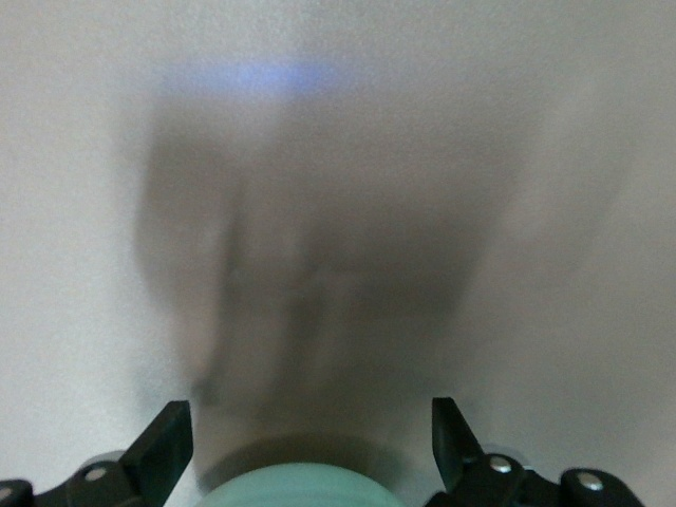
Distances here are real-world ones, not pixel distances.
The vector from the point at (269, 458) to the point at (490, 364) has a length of 11 centimeters.
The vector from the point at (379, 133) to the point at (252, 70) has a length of 4 centimeters.
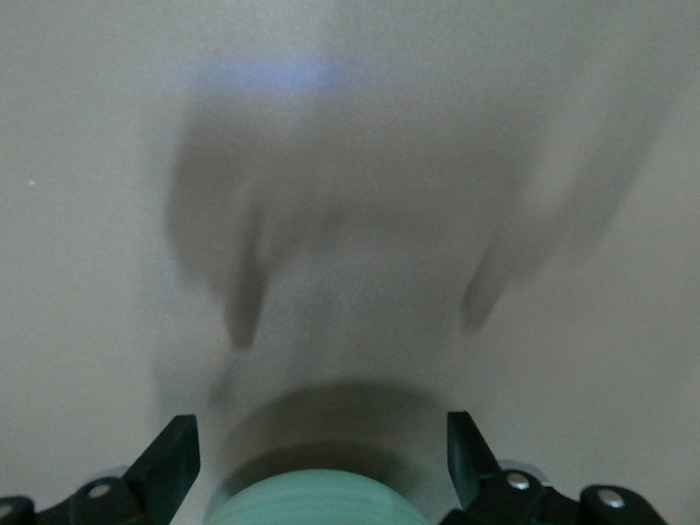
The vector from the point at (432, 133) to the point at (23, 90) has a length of 12 centimeters.
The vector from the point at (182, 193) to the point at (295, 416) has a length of 11 centimeters.
